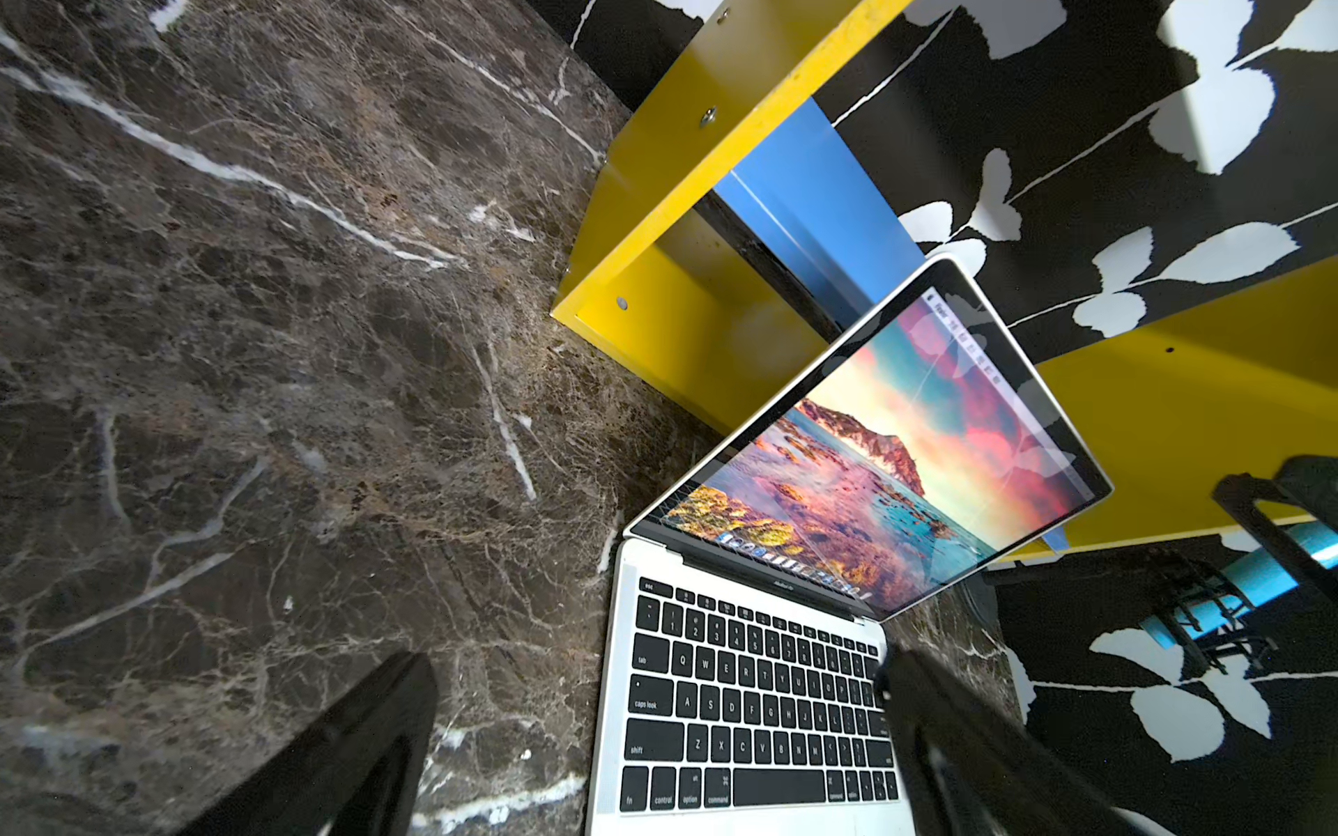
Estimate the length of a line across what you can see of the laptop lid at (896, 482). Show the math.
Physical size ≈ 21.3 cm
Opposite edges: (772, 591), (1031, 365)
Size in pixels = √((1031 − 772)² + (591 − 365)²) = 344 px
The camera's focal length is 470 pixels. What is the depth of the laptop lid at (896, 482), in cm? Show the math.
Depth = focal length × physical size ÷ size in pixels = 470 × 21.3 ÷ 344 = 29.1 cm
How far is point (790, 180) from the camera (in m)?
0.26
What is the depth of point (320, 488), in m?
0.19
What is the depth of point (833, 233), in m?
0.28
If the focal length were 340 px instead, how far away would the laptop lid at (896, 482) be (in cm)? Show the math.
Depth = focal length × physical size ÷ size in pixels = 340 × 21.3 ÷ 344 = 21.1 cm
